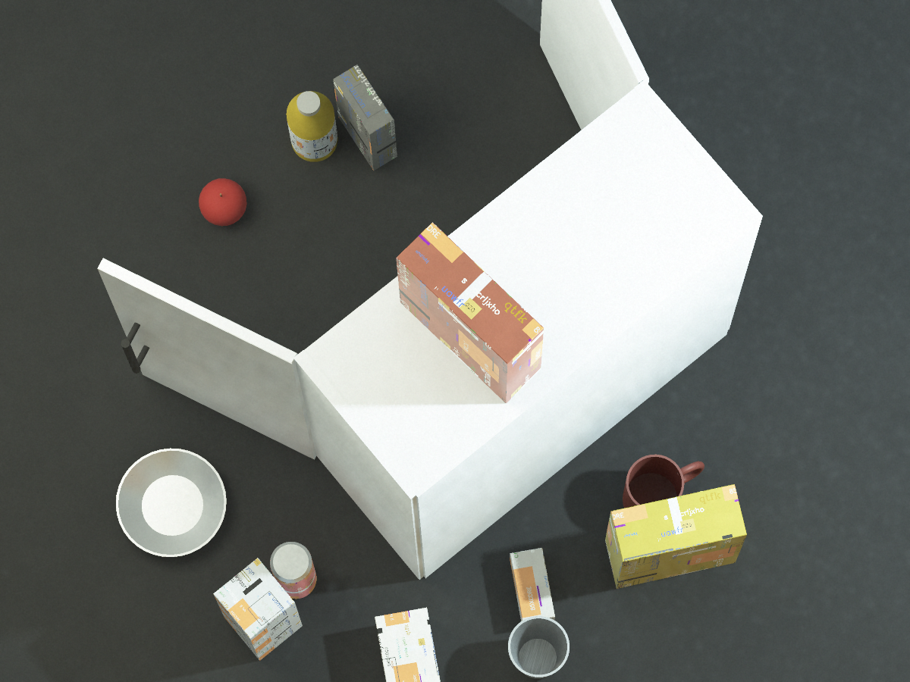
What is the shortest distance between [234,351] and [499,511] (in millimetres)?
534

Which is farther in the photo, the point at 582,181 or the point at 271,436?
the point at 271,436

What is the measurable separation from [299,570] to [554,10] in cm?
78.3

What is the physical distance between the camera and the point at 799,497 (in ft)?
15.043

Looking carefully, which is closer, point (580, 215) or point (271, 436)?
point (580, 215)

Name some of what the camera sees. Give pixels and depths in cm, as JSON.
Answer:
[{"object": "box", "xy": [258, 608], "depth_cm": 435.9}, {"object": "cup", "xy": [538, 646], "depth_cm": 453.9}]

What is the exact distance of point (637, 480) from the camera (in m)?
4.588

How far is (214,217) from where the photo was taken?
15.194 ft

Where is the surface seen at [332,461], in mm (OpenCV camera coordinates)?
(-156, 154, 4479)

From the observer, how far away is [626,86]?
4.216 m

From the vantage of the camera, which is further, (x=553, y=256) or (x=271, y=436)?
(x=271, y=436)

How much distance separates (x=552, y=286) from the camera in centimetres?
407.0

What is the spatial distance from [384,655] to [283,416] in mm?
336

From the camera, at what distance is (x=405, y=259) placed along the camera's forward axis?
3.866 metres

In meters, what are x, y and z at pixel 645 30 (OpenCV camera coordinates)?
(0.256, -0.417, 4.733)

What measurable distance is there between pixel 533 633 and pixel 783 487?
38.3 cm

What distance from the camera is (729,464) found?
459.6cm

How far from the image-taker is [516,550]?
4.572 metres
